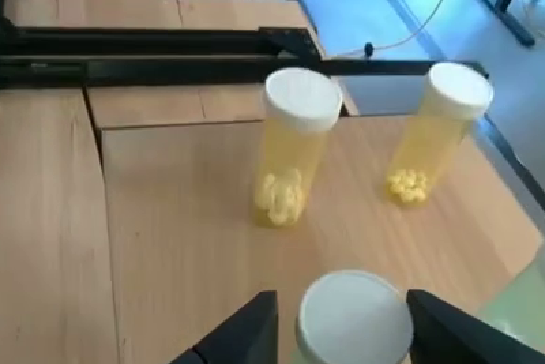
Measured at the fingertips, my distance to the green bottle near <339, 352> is 1.9 centimeters.
